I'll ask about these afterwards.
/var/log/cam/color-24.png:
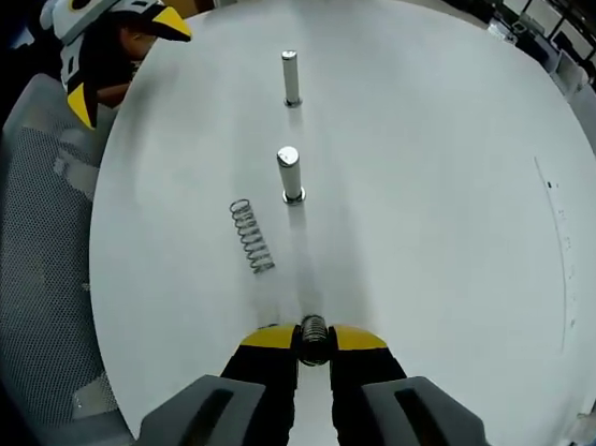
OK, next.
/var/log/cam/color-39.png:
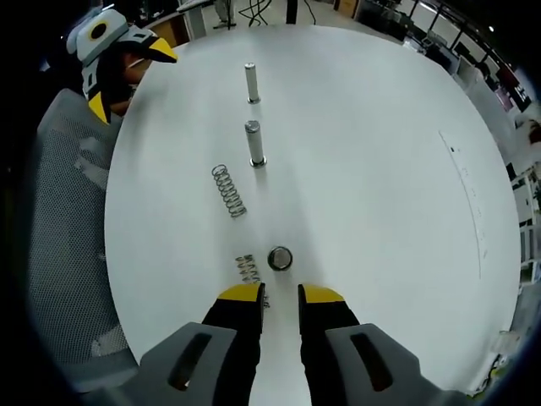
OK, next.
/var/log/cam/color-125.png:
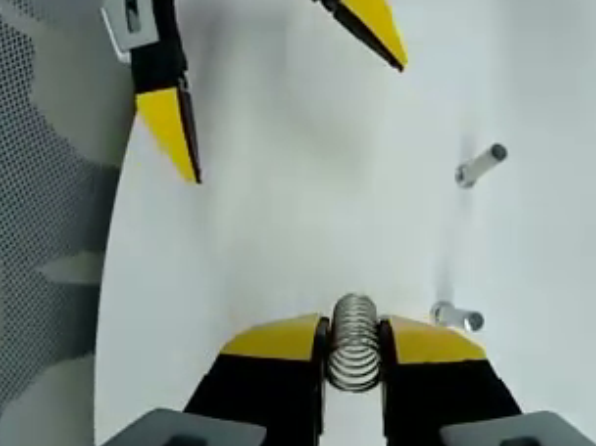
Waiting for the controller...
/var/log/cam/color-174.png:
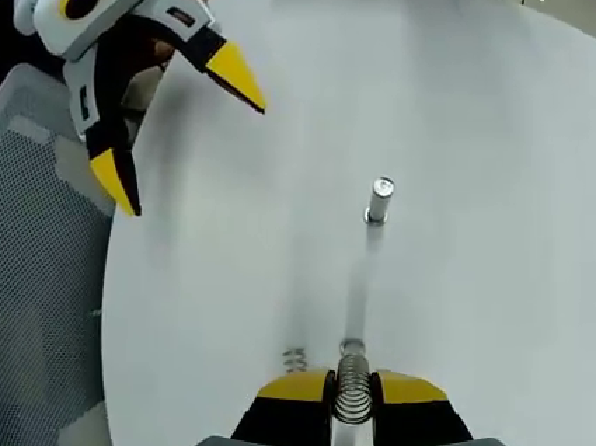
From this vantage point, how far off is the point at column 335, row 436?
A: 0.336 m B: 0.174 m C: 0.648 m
B
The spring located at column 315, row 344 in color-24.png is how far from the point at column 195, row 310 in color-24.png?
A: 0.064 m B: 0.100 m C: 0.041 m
B
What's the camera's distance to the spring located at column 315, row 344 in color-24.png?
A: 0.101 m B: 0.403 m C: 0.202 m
A
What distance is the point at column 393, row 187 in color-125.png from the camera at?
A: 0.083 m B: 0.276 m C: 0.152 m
B
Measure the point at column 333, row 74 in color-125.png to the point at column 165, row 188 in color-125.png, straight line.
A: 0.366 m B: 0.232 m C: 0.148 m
C
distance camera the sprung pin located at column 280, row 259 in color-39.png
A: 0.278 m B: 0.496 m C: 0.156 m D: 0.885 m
C
